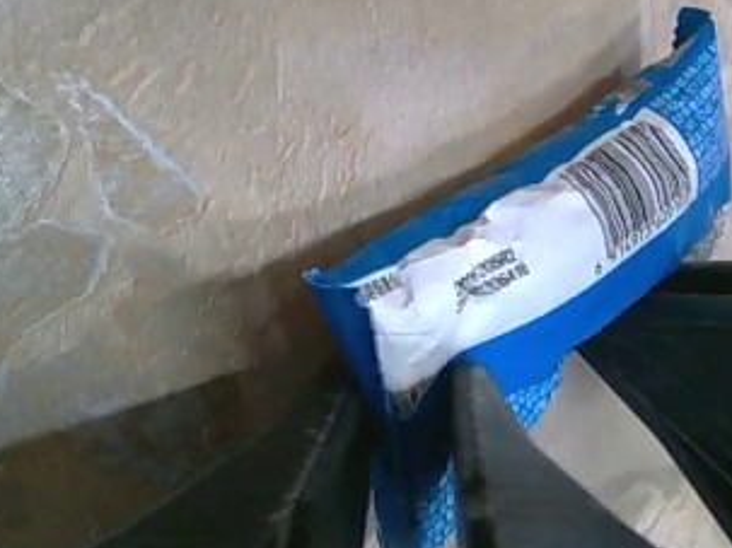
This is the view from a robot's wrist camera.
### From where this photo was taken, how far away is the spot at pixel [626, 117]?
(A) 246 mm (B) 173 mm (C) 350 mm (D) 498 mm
(B)

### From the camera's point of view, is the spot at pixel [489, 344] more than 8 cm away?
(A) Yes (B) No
(A)

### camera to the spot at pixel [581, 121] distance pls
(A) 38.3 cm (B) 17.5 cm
(B)

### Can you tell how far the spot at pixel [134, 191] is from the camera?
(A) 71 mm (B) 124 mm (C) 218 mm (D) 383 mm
(B)

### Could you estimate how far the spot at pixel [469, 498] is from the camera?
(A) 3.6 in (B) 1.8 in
(A)

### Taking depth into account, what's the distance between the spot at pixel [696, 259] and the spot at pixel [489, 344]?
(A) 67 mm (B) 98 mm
(A)

